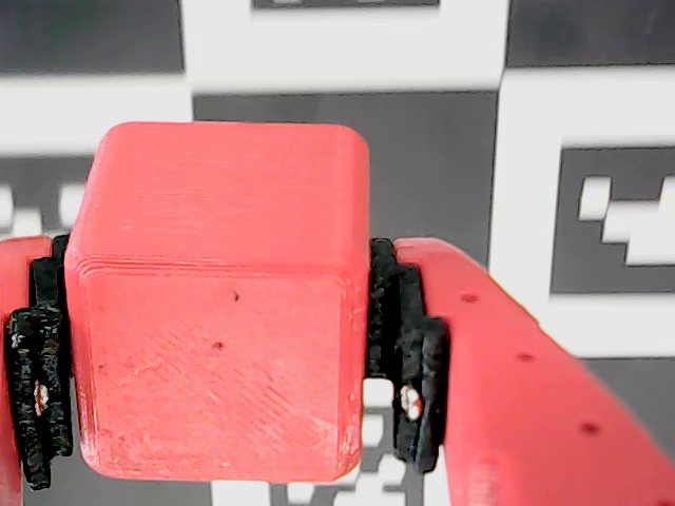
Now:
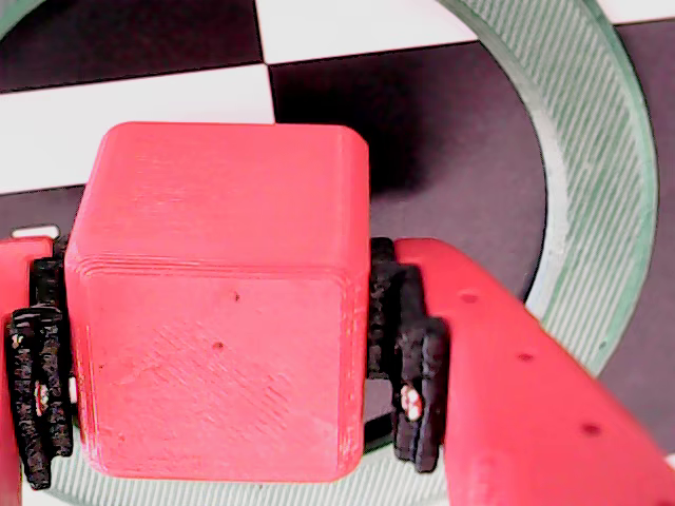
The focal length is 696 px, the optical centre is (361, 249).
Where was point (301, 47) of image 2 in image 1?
out of view
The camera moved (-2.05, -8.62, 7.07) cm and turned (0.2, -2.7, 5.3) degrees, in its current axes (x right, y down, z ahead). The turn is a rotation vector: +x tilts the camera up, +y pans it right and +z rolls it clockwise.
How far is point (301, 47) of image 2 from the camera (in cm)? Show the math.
Same point in image 1: out of view, so can't triangulate
Estimated depth ≈ 7.6 cm
